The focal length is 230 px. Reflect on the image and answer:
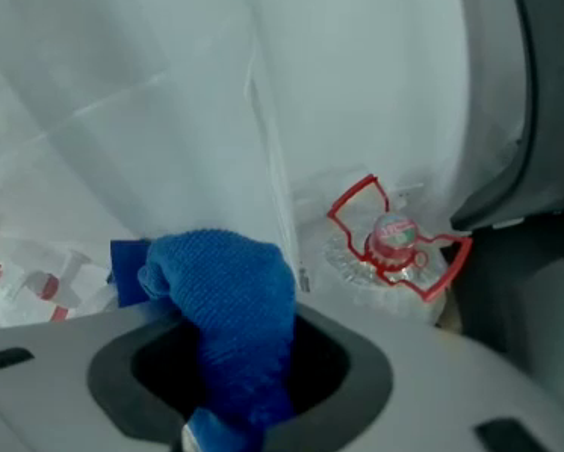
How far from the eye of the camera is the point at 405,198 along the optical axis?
45.7 centimetres

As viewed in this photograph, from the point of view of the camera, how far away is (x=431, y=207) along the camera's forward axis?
0.489 meters

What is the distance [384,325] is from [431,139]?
0.405 m

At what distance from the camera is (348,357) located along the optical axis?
0.217ft

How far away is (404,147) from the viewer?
368mm

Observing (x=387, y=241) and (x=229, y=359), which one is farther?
(x=387, y=241)

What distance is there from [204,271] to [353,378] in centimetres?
5.4

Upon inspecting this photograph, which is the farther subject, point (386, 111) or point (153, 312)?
point (386, 111)

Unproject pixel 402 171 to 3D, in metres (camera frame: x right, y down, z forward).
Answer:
(0.231, -0.095, 0.409)

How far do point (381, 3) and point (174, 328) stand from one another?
0.363m

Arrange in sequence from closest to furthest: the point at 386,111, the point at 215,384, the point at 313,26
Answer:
the point at 215,384 → the point at 313,26 → the point at 386,111

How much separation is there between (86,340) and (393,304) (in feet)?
1.175

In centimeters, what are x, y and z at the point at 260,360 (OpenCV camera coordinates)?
(-0.6, 4.5, 7.3)

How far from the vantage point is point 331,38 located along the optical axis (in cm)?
22.8

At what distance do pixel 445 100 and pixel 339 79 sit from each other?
0.192 metres

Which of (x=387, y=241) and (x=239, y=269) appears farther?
(x=387, y=241)

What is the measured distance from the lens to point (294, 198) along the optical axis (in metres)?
0.443

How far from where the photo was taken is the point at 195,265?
2.99 inches

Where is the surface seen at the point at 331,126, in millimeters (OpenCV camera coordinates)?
(81, -150, 330)

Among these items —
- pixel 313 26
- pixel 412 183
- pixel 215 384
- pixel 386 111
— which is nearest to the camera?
pixel 215 384

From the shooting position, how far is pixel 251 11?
0.630ft

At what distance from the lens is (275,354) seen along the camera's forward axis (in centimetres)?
7.6
